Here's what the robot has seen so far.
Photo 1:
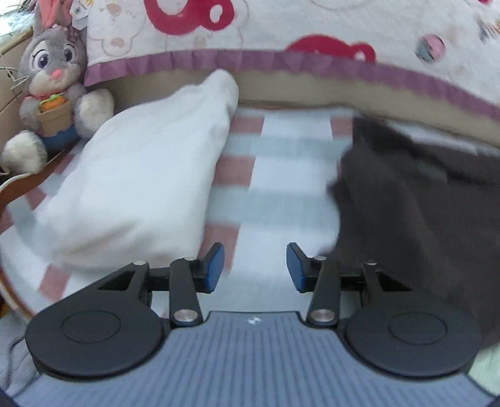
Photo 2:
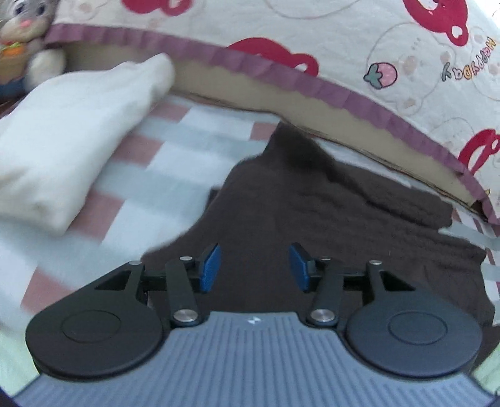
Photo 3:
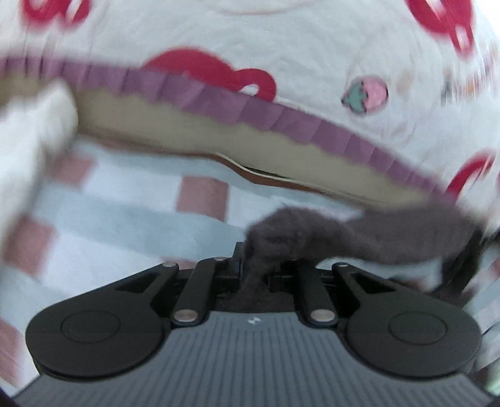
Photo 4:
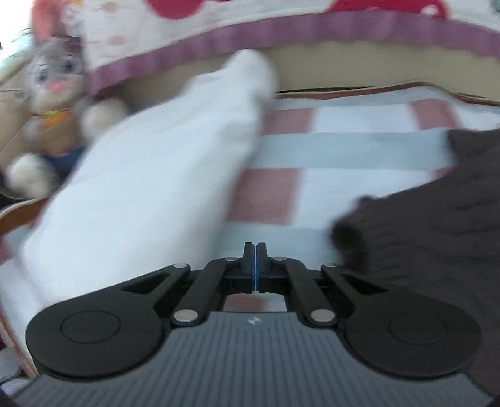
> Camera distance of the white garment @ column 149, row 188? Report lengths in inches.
Around 6.7 inches.
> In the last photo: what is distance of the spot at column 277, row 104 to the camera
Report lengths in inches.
About 14.2 inches.
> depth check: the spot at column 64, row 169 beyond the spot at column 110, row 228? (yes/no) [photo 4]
Yes
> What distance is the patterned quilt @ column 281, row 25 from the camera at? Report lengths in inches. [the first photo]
Close to 14.2 inches.
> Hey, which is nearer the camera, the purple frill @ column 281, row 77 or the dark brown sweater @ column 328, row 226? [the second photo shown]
The dark brown sweater is the nearer one.
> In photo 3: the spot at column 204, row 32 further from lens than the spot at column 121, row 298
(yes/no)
Yes
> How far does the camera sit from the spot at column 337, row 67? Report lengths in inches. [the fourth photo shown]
Around 11.9 inches.
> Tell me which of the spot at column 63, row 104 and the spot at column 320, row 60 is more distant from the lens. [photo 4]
That's the spot at column 63, row 104.
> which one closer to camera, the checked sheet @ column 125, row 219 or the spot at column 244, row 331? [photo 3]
the spot at column 244, row 331
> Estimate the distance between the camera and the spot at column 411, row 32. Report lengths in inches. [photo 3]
8.7 inches.
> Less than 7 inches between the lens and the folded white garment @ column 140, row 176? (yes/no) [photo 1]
No
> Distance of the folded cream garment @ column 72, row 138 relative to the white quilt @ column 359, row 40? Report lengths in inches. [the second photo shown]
Approximately 20.1 inches.
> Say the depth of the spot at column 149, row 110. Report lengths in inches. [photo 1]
Somewhere near 14.7 inches.
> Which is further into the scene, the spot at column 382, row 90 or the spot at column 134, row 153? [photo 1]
The spot at column 382, row 90 sits farther back.
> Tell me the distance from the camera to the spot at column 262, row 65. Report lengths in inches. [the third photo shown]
10.7 inches.
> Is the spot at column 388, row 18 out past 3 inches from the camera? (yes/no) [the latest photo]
Yes
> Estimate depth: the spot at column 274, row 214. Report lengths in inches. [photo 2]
That's 11.7 inches.
